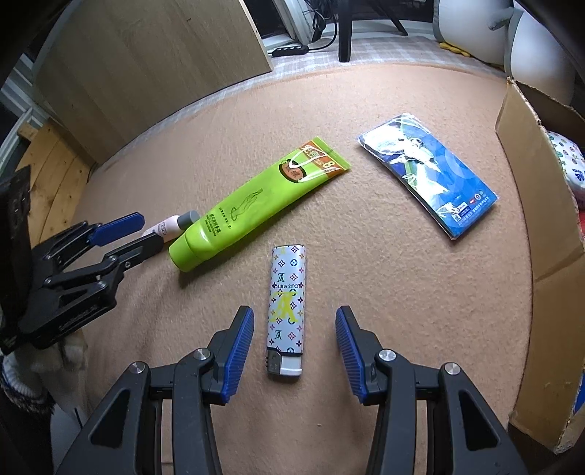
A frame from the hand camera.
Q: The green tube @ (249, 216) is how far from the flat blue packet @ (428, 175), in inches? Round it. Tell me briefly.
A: About 5in.
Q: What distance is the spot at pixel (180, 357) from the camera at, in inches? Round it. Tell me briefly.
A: Its depth is about 6in.
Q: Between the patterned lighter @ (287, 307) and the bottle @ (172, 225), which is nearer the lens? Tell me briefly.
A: The closer one is the patterned lighter.
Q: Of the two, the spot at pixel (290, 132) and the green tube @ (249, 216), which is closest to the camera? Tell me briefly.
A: Should be the green tube @ (249, 216).
